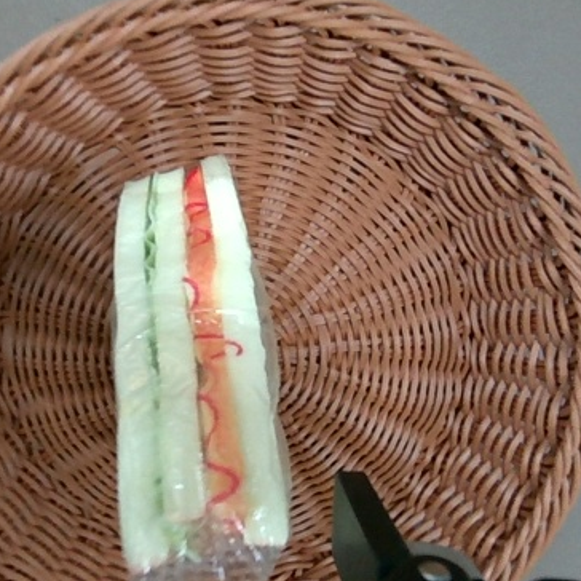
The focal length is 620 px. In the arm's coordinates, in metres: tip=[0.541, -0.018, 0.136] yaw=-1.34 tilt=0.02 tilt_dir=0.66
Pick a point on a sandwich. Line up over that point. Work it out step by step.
Sandwich: pixel (193, 385)
Going straight down, the gripper lands at: (160, 453)
Offset right in the picture ≈ 0.010 m
Offset up in the picture ≈ 0.017 m
Picture right, in the arm's axes = (cos(yaw), sin(yaw)) = (cos(-1.34), sin(-1.34)) = (0.229, -0.973)
Picture up, in the arm's axes = (-sin(yaw), cos(yaw)) = (0.973, 0.229)
Move = offset right × picture right + offset up × picture up = 0.010 × (0.229, -0.973) + 0.017 × (0.973, 0.229) = (0.019, -0.006) m
Target = tip + move = (0.541, -0.018) + (0.019, -0.006) = (0.560, -0.024) m
Length of the move = √(0.019² + (-0.006)²) = 0.01992 m
Already lined up (within 0.02 m)? 0.01992 < 0.02, so yes
